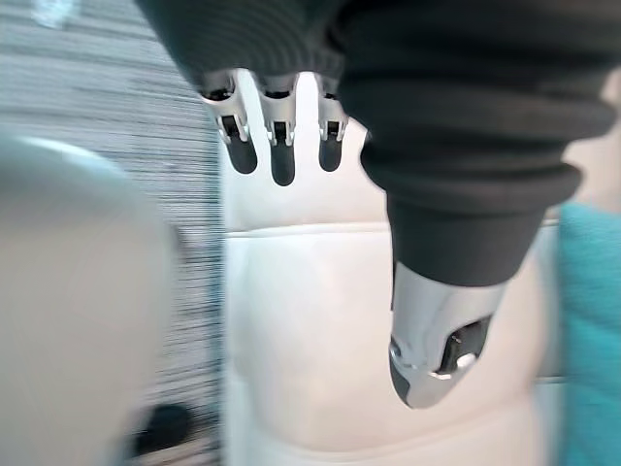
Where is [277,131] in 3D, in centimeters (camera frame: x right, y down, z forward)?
(-2.1, -5.7, 15.2)

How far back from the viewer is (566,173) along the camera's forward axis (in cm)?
5.5

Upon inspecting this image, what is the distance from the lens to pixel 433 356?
0.269ft

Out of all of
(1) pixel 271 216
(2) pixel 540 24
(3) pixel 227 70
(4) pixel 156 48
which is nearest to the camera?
(2) pixel 540 24

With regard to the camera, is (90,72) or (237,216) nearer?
(237,216)

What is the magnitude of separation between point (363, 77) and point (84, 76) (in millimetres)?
640

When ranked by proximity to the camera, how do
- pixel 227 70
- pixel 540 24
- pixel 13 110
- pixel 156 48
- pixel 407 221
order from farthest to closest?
pixel 156 48 → pixel 13 110 → pixel 227 70 → pixel 407 221 → pixel 540 24

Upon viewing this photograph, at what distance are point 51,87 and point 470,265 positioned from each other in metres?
0.663

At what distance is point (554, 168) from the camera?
0.177 ft

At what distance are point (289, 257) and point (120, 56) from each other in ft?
1.775

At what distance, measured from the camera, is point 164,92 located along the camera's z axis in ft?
1.772

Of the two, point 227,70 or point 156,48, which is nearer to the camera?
point 227,70

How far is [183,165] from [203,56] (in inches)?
21.00

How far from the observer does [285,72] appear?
75mm

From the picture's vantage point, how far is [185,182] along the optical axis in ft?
1.795

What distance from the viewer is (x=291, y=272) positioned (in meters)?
0.239

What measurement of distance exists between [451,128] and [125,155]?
594 millimetres

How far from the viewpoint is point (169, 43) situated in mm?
71

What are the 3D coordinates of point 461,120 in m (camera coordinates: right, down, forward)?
(0.023, -0.020, 0.048)

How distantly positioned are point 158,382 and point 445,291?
58.6cm

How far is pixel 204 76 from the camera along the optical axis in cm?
9.0

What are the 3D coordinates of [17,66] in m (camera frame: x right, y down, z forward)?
(-0.471, -0.273, 0.448)

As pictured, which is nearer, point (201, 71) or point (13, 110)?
point (201, 71)
